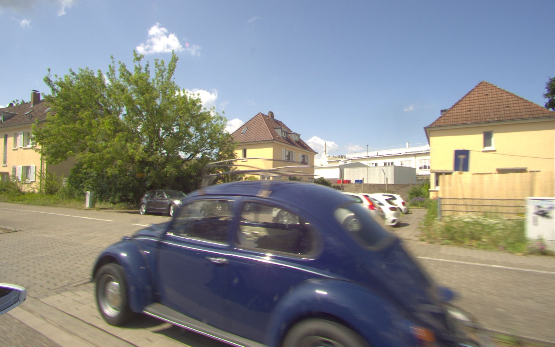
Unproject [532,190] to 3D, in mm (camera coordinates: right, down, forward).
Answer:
(7673, 334, 8572)

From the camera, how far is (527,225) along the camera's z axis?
21.5 ft

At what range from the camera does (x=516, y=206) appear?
8697mm

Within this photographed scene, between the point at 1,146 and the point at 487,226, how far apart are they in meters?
37.3

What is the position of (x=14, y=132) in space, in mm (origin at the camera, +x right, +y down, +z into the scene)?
(-23980, -4083, 25873)

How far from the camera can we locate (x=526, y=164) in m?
20.0

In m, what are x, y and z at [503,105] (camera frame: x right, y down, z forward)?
(17.11, -5.31, 21.54)

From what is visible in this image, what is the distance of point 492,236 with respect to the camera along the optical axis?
22.2 feet

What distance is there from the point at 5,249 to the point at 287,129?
34911mm

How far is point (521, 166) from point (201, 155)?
75.2 ft

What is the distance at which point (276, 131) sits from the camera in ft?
112

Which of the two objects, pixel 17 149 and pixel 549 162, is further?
pixel 17 149

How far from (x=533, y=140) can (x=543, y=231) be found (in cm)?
1916

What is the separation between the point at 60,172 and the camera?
2378 centimetres

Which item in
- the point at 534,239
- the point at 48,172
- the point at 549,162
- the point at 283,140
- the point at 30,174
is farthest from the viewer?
the point at 283,140

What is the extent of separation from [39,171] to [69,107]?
9.82 meters

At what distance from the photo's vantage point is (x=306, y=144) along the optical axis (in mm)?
40275

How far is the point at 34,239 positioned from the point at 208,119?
10972 millimetres

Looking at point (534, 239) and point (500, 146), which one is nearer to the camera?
point (534, 239)

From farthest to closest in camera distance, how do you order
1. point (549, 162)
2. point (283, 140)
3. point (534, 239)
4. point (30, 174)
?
point (283, 140), point (30, 174), point (549, 162), point (534, 239)

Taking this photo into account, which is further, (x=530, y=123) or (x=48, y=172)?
(x=48, y=172)

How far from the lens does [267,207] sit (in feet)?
7.30

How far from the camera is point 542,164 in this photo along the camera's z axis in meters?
19.6
